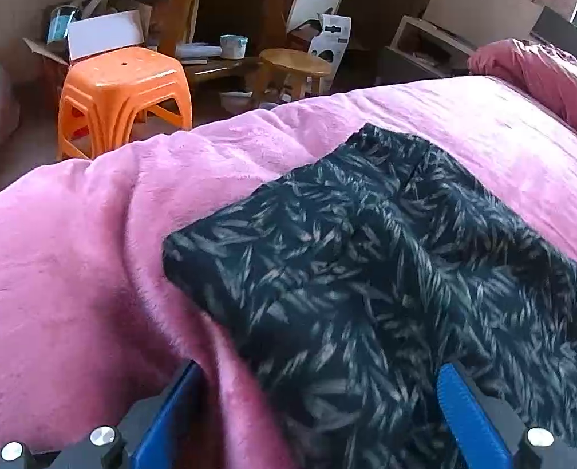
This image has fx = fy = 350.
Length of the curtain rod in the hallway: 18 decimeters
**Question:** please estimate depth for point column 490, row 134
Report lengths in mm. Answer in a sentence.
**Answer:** Point column 490, row 134 lies at roughly 354 mm from the camera.

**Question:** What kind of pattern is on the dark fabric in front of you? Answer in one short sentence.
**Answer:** It has a scattered pattern of light, leaf-like marks.

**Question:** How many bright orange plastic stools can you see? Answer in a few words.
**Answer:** Just one stool.

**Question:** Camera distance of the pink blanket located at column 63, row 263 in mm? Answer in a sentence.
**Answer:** Looking through the camera, the pink blanket located at column 63, row 263 is about 97 mm away.

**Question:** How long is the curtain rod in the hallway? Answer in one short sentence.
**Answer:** The curtain rod in the hallway is 18 decimeters long.

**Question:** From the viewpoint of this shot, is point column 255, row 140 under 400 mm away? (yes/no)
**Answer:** Yes

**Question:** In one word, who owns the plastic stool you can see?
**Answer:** Unknown

